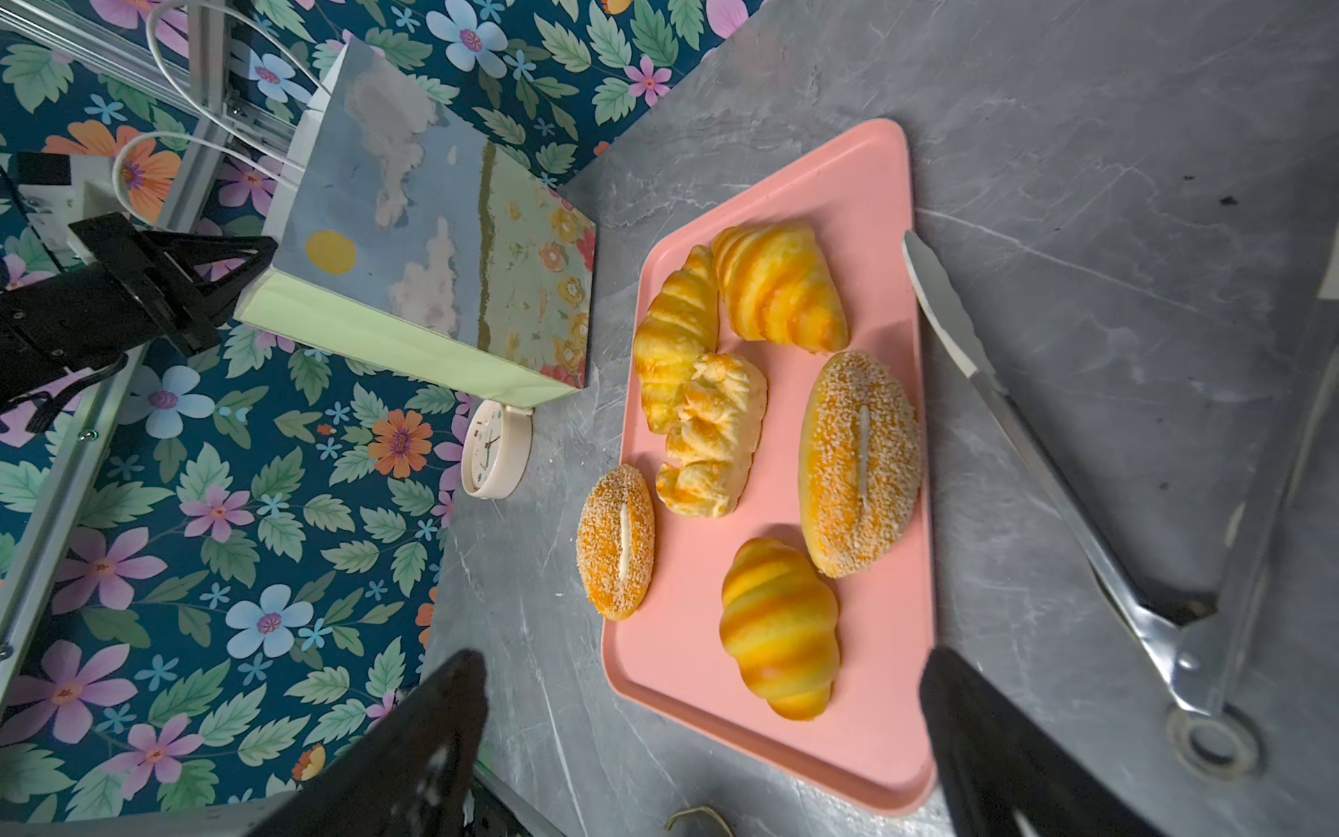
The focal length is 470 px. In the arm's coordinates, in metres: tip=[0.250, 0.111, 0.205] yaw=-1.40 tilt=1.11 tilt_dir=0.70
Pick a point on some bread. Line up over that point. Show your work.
Bread: at (862, 431)
Where the gripper would land: (992, 643)
Error right in the picture ≈ -0.019 m
Error up in the picture ≈ 0.089 m
Picture right, in the arm's axes = (cos(yaw), sin(yaw)) = (cos(-1.40), sin(-1.40)) = (0.170, -0.985)
Picture up, in the arm's axes = (-sin(yaw), cos(yaw)) = (0.985, 0.170)
Move = error right × picture right + error up × picture up = -0.019 × (0.170, -0.985) + 0.089 × (0.985, 0.170) = (0.084, 0.034) m
New position = tip + move = (0.250, 0.111) + (0.084, 0.034) = (0.334, 0.145) m
Length of the move = √(0.084² + 0.034²) = 0.091 m
Already lined up (within 0.02 m)? 0.091 ≥ 0.02, so no
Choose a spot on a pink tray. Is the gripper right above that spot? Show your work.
Pink tray: at (862, 751)
Where the gripper would land: (992, 643)
Error right in the picture ≈ -0.072 m
Error up in the picture ≈ -0.048 m
Picture right, in the arm's axes = (cos(yaw), sin(yaw)) = (cos(-1.40), sin(-1.40)) = (0.170, -0.985)
Picture up, in the arm's axes = (-sin(yaw), cos(yaw)) = (0.985, 0.170)
Move = error right × picture right + error up × picture up = -0.072 × (0.170, -0.985) + (-0.048) × (0.985, 0.170) = (-0.060, 0.063) m
New position = tip + move = (0.250, 0.111) + (-0.060, 0.063) = (0.190, 0.174) m
Length of the move = √((-0.060)² + 0.063²) = 0.087 m
Lined up (within 0.02 m)? 0.087 ≥ 0.02, so no
